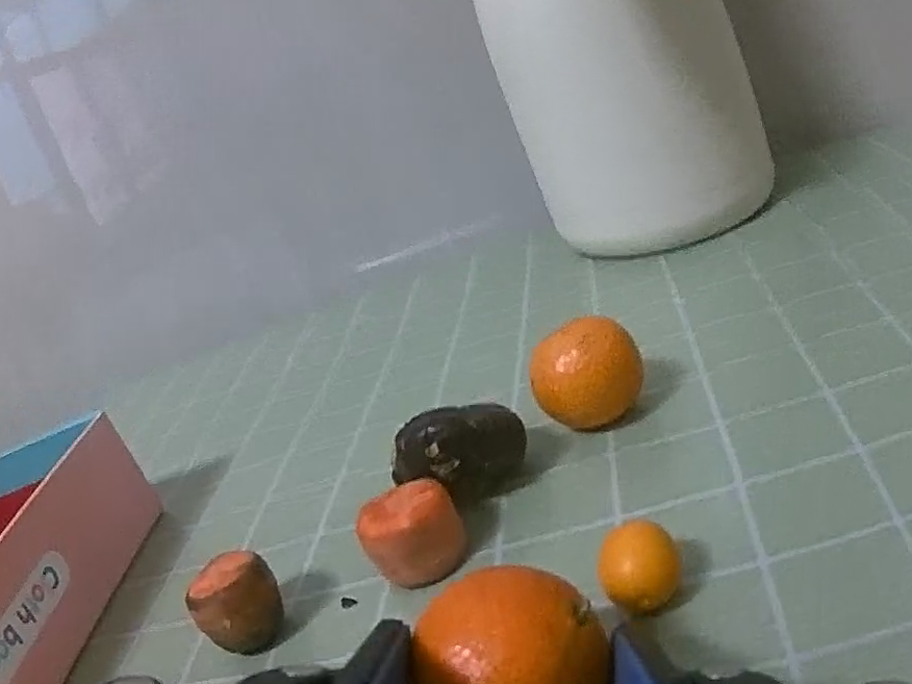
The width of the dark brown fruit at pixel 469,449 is 4.1 centimeters.
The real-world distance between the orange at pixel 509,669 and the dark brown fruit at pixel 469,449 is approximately 11.8 centimeters.
